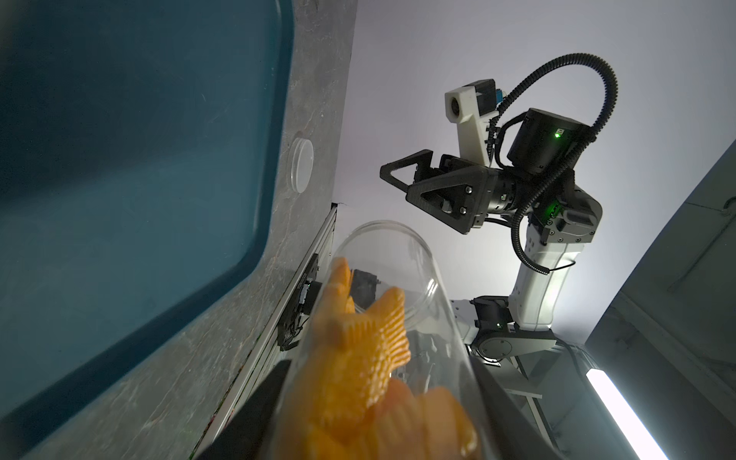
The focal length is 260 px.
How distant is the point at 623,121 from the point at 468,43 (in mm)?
401

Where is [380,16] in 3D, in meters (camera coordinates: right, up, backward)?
(0.019, 0.406, -0.531)

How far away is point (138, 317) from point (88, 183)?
68 mm

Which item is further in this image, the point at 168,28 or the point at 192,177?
the point at 192,177

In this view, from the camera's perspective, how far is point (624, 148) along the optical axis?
618mm

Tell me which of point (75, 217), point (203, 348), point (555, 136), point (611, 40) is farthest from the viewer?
point (611, 40)

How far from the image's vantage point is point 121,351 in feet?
0.398

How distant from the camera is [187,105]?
0.130 meters

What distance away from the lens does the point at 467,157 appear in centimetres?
29.3

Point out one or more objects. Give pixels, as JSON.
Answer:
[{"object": "ribbed black cable", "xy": [597, 67]}]

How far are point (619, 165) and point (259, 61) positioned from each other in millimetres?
826

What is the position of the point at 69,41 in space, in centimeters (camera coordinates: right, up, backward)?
(-9.4, 5.4, -8.0)

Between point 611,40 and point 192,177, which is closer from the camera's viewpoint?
point 192,177

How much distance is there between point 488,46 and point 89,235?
0.681m

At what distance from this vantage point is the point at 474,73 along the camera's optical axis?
22.49 inches

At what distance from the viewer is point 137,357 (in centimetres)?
12.6

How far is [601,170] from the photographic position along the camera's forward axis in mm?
641

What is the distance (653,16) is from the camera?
1.666 ft
